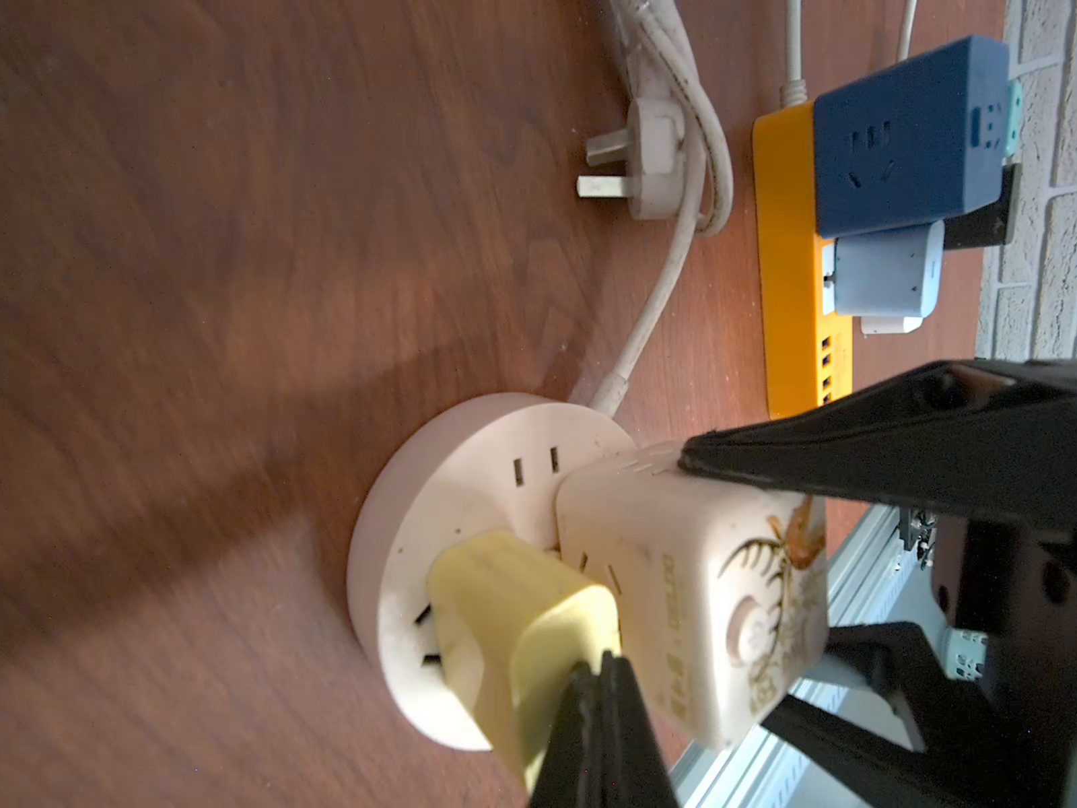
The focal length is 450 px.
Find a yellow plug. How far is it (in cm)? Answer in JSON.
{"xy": [524, 618], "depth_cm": 8.4}
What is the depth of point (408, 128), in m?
0.117
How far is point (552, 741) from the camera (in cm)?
6.9
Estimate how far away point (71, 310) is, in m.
0.083
